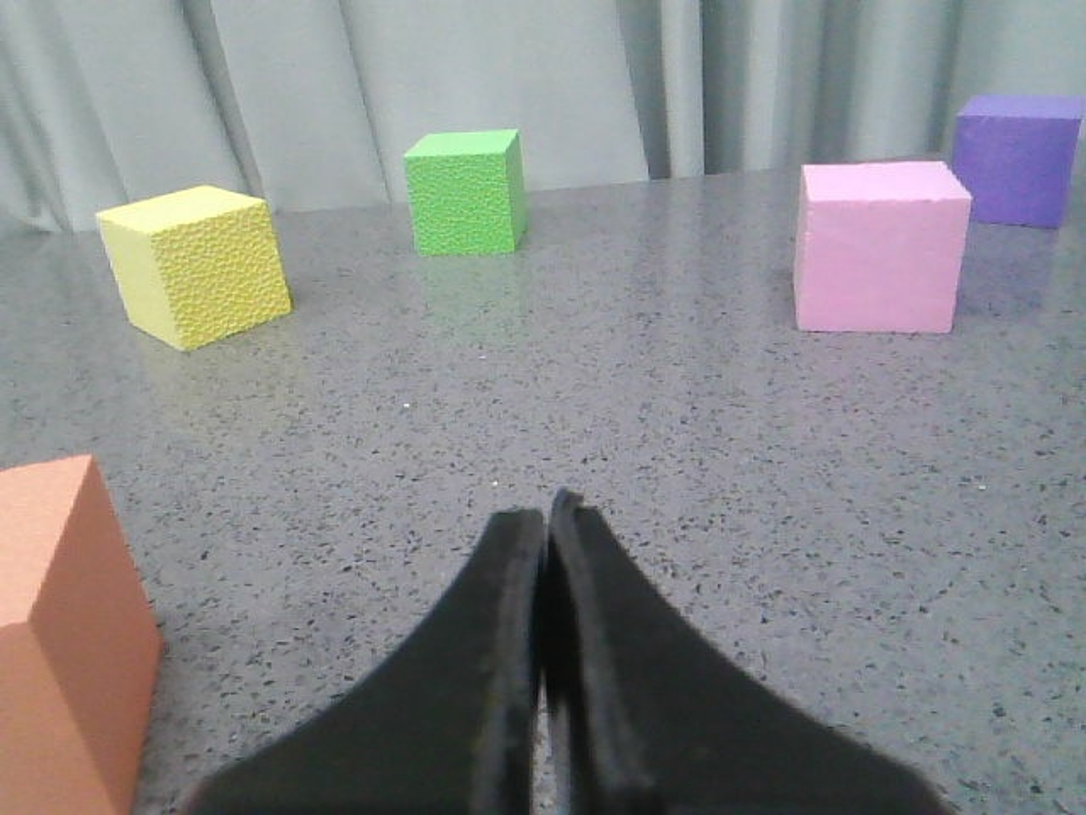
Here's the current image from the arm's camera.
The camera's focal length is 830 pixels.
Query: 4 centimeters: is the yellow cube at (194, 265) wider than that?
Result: yes
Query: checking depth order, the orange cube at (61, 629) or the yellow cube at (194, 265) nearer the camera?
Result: orange cube
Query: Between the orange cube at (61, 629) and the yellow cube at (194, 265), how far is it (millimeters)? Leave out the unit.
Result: 259
